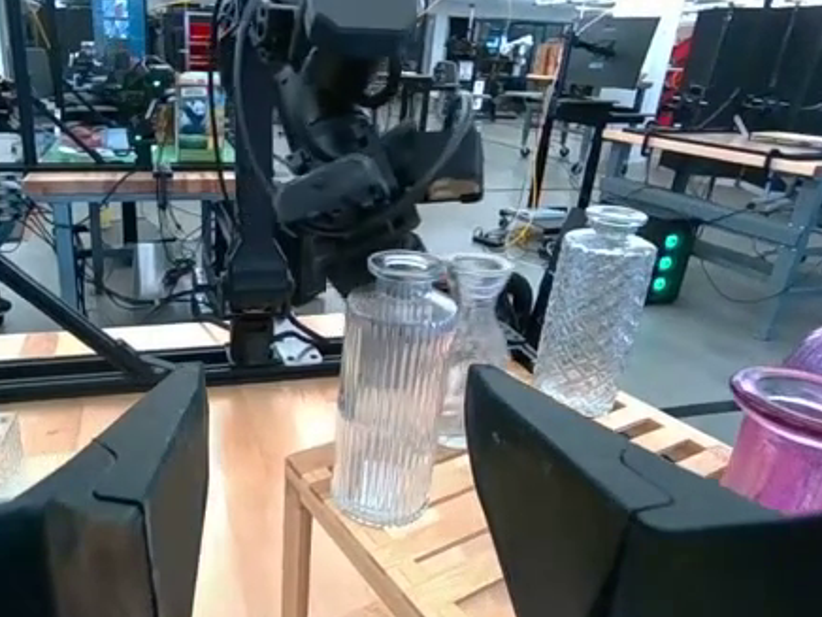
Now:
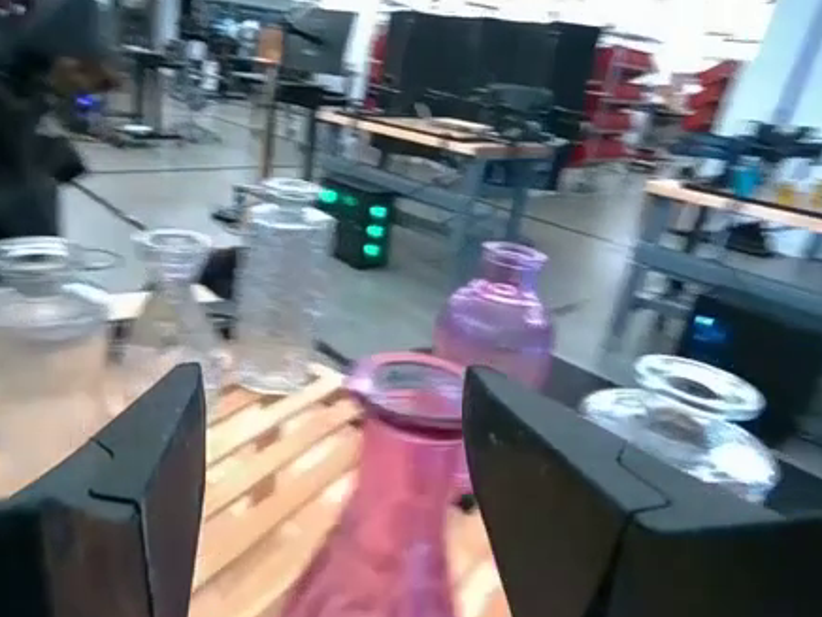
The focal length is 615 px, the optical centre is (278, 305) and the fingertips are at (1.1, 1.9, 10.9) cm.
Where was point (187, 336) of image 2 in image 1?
[484, 353]
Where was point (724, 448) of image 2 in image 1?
out of view
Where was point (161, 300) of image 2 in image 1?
[464, 318]
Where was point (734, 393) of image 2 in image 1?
out of view
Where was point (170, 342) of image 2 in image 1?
[468, 356]
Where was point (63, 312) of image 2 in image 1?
[417, 313]
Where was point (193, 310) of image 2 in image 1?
[492, 330]
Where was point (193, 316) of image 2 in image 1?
[492, 335]
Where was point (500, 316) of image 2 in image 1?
out of view
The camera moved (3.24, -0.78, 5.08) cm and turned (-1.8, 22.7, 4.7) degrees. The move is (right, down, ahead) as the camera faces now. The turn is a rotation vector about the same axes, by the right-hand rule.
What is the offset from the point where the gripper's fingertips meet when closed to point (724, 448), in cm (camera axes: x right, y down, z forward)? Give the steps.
Match in image 1: out of view, so can't triangulate
Estimated depth: about 26.6 cm
Right of the camera: about 19.6 cm
Down from the camera: about 6.2 cm
Offset = (right, down, depth) - fingertips = (19.6, 6.2, 26.6) - (1.1, 1.9, 10.9) = (18.5, 4.3, 15.7) cm
Is that point where the fingertips would close? no
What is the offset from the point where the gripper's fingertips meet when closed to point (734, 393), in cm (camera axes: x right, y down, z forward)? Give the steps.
Match in image 1: out of view, so can't triangulate
Estimated depth: about 26.3 cm
Right of the camera: about 19.8 cm
Down from the camera: about 3.8 cm
Offset = (right, down, depth) - fingertips = (19.8, 3.8, 26.3) - (1.1, 1.9, 10.9) = (18.7, 1.9, 15.4) cm
Is that point where the fingertips would close? no
